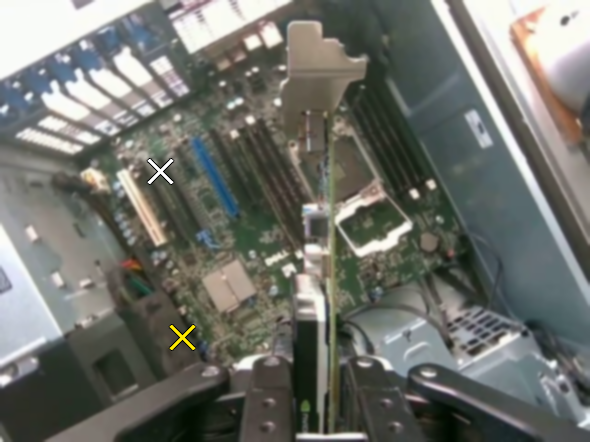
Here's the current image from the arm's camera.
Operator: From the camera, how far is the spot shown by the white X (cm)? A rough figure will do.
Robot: 38 cm
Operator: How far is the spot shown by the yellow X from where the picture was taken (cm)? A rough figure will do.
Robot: 35 cm
